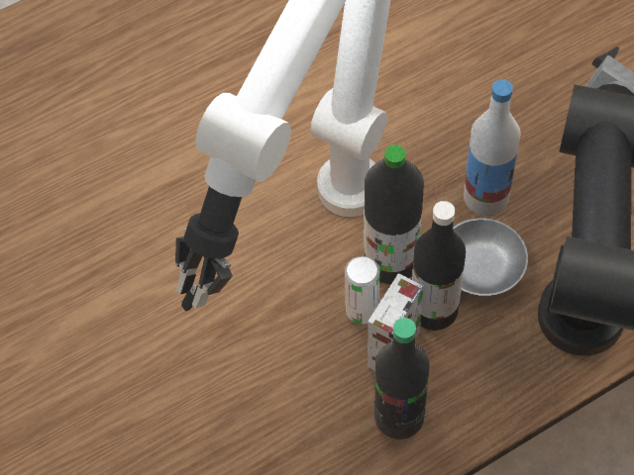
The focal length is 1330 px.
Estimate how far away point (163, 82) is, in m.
2.353
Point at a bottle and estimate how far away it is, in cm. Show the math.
Location: (440, 269)
Opposite edges: (413, 263), (463, 267)
Span in the image = √((463 - 413)² + (267 - 263)²) = 50 px
True span ≈ 7.4 cm
Depth = focal length × true span / span in the image = 1330 × 7.4 / 50 = 196.8 cm
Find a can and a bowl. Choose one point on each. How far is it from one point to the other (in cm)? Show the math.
Can: at (362, 289), depth ≈ 199.3 cm
Bowl: at (491, 256), depth ≈ 214.9 cm
Gap across the image ≈ 22.1 cm
Depth gap = 214.9 - 199.3 = 15.6 cm
Total distance = √(gap across the image² + depth gap²) = √(22.1² + 15.6²) = 27.1 cm
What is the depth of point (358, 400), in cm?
203.4
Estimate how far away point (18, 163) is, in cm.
227.5
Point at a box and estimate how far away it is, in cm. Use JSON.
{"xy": [389, 311], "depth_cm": 193.1}
